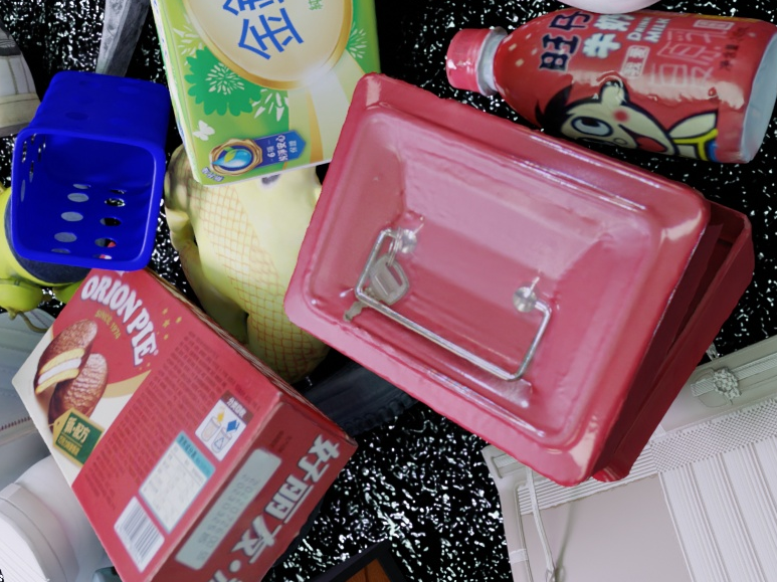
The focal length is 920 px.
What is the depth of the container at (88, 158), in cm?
57.2
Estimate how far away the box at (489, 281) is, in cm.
41.1
